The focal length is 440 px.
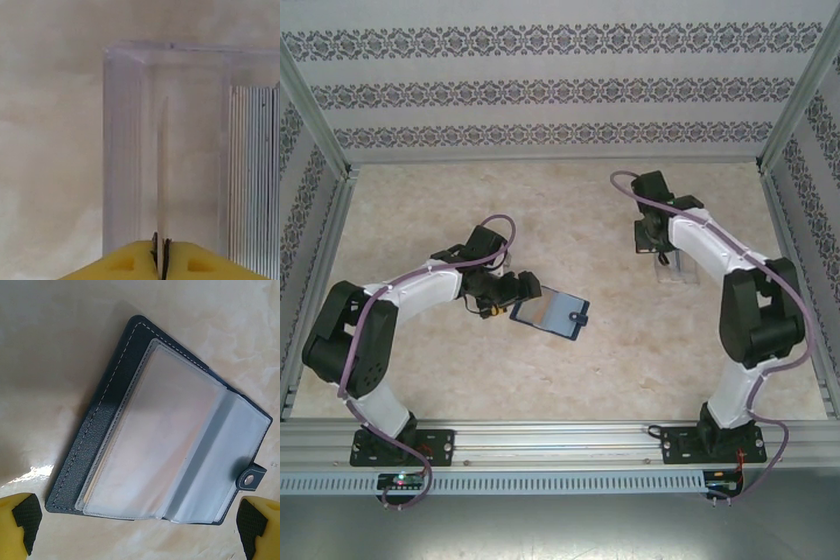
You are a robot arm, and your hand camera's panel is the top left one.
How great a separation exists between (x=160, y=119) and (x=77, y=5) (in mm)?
55

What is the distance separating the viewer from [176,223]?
0.601ft

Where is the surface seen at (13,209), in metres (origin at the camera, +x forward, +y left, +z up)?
(0.170, 0.047, -0.026)

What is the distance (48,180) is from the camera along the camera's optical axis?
171mm

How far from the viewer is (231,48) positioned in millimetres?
176

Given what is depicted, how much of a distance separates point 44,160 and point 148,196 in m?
0.04

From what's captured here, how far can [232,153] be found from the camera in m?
0.18

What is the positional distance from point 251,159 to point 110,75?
0.07 meters

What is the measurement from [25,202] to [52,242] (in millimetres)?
18

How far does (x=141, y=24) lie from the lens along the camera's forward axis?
171 mm

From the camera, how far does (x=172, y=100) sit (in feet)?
0.58

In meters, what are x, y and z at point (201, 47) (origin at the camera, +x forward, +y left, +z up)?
(0.175, -0.025, 0.037)

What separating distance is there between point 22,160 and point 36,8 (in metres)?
0.06

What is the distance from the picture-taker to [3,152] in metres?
0.17

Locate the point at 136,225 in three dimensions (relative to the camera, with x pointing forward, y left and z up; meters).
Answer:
(0.182, 0.001, -0.034)

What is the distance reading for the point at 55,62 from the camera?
0.547 ft

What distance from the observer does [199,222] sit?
7.28 inches
